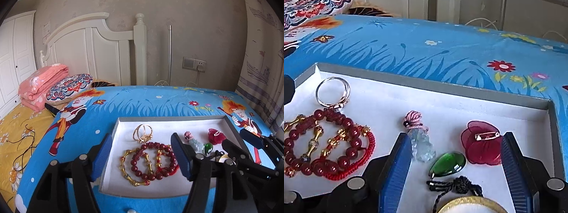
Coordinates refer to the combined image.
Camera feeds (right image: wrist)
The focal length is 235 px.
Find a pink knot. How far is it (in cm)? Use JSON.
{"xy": [419, 139], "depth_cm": 19.9}
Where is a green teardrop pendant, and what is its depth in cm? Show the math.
Location: (449, 163)
Endpoints: (428, 170), (465, 158)
Size in the image = √((465 − 428)² + (170 − 158)²) = 39 px
Real size ≈ 3.2 cm
Depth = focal length × real size / size in the image = 235 × 3.2 / 39 = 19.3 cm
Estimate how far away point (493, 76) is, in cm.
31.7
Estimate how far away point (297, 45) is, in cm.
36.7
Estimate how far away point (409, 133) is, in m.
0.207
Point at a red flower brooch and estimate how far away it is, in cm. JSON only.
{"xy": [481, 141], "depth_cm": 18.9}
